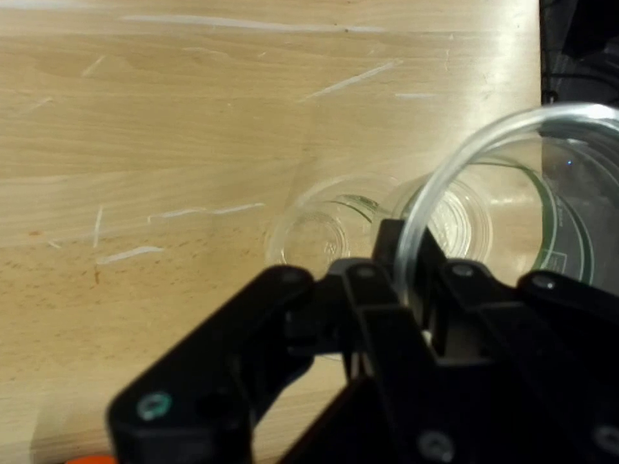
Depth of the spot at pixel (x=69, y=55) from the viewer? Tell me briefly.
Depth: 298 mm.
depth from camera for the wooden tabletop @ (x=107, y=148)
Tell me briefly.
Looks like 303 mm.
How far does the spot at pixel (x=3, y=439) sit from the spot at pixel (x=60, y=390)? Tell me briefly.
roughly 44 mm
